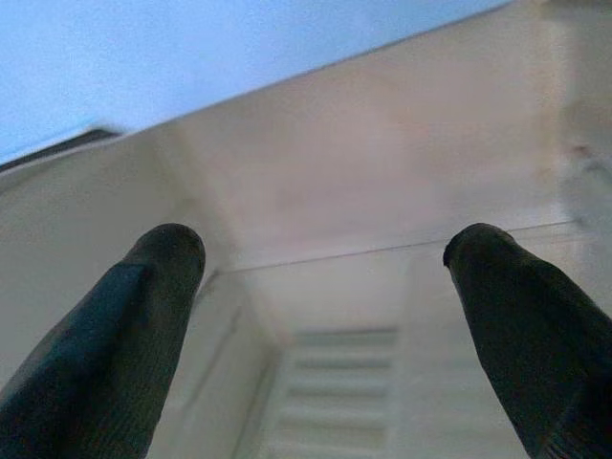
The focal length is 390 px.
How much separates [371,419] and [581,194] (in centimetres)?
25.0

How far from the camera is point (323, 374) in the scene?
40.7 centimetres

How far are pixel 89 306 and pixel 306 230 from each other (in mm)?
310

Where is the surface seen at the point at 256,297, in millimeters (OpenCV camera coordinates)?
(-58, 83, 442)

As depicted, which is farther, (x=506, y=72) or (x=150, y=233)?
(x=506, y=72)

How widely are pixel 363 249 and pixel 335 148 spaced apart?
0.101 meters

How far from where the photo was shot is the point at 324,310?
0.425 meters

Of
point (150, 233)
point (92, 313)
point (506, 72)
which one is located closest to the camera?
point (92, 313)

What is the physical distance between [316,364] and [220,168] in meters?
0.232

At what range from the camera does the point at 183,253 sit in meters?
0.089

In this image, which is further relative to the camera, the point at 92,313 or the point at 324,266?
the point at 324,266

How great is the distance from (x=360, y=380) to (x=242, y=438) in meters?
0.132

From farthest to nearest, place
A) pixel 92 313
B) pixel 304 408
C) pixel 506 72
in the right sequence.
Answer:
1. pixel 304 408
2. pixel 506 72
3. pixel 92 313

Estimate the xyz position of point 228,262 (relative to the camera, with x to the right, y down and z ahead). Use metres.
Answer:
(-0.086, 0.041, 0.419)

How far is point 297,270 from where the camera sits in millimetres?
402

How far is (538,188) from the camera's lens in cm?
29.1

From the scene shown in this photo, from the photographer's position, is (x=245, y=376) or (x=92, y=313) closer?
(x=92, y=313)

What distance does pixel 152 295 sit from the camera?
0.228ft

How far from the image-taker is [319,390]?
1.292ft

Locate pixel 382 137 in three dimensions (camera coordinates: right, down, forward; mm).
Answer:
(58, -69, 302)

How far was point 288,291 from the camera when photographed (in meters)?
0.423

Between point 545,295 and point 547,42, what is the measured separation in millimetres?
242

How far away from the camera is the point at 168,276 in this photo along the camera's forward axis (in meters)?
0.078
